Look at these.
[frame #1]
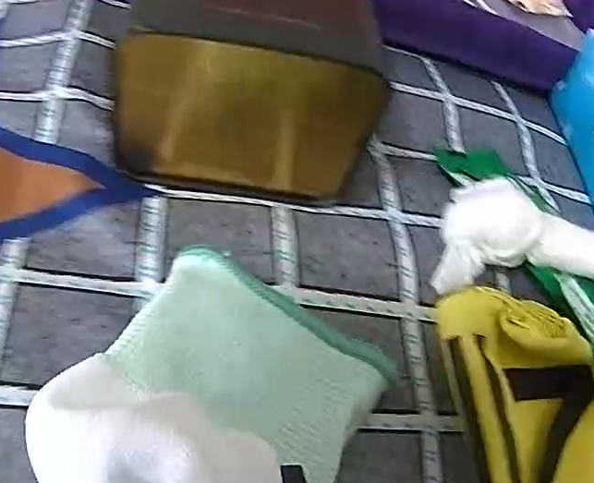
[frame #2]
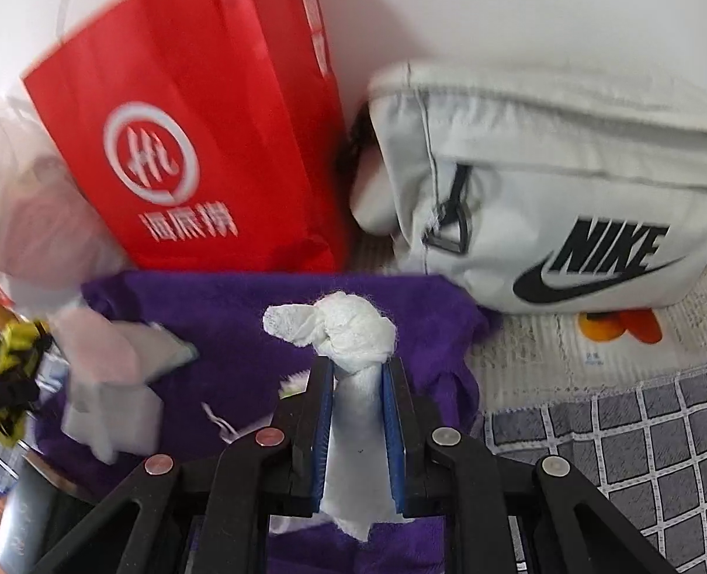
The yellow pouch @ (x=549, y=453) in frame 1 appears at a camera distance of 14.9cm.
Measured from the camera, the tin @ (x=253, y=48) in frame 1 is 14.8cm away.
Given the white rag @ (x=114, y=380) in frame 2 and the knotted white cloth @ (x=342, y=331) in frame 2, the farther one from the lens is the white rag.
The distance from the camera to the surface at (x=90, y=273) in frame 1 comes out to 16.1cm.
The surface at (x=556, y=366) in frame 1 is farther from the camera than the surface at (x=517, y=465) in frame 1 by 2.9cm.
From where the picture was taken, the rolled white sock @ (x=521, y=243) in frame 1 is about 18.6cm away.
